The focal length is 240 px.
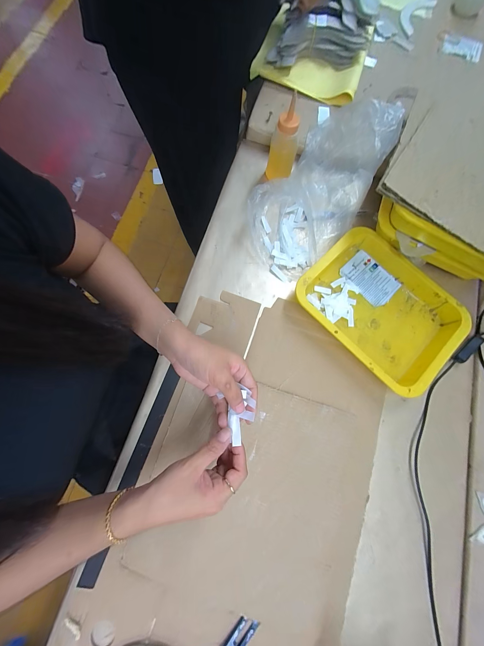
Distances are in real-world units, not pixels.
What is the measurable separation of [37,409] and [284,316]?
1.139 feet

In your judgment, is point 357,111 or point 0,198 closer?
point 0,198

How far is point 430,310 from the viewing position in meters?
0.44

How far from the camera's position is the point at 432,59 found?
54.4 cm

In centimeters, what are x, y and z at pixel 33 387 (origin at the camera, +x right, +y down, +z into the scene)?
(-16.4, 5.1, 19.1)

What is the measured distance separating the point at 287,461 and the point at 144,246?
121.6cm

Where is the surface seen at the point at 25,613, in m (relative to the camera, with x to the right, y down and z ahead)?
(-0.835, 1.120, 0.937)

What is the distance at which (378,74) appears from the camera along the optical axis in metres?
0.53

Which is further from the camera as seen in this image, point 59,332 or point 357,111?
point 357,111

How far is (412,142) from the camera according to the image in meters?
0.39

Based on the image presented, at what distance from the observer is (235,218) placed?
47.1 cm

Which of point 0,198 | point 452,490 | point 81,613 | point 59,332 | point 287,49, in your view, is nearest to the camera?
point 0,198

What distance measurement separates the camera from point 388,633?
325 mm

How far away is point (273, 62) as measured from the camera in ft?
1.65

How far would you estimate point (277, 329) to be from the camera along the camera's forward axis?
42.7 cm

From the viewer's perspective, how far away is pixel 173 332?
0.30 metres

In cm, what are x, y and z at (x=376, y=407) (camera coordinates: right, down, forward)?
(22.1, 13.9, 40.0)

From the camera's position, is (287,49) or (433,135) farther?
(287,49)

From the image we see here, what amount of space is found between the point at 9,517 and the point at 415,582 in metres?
0.49

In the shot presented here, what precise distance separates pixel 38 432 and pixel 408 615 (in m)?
0.51

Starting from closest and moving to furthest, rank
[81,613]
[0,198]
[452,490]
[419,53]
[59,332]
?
[0,198], [59,332], [81,613], [452,490], [419,53]

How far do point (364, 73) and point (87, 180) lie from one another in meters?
1.36

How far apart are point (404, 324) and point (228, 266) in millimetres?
336
